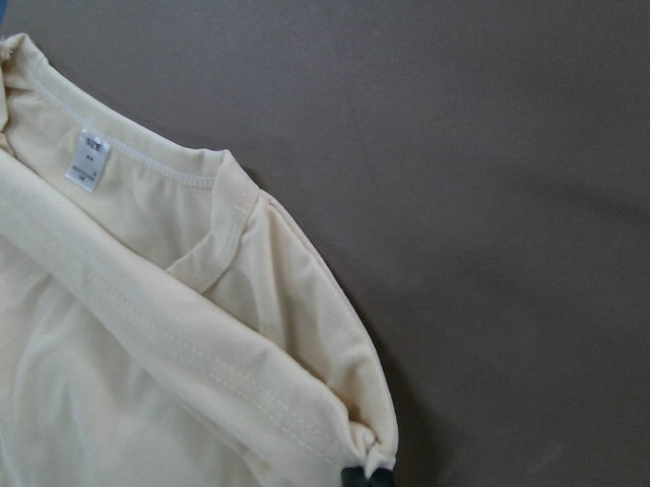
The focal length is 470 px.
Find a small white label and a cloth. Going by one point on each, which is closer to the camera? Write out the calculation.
Small white label: at (84, 171), depth ≈ 23.1 cm
Cloth: at (186, 345), depth ≈ 18.1 cm
Comparison: 18.1 < 23.1
Answer: cloth
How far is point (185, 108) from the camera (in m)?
0.211
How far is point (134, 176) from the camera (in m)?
0.219
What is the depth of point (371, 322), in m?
0.177
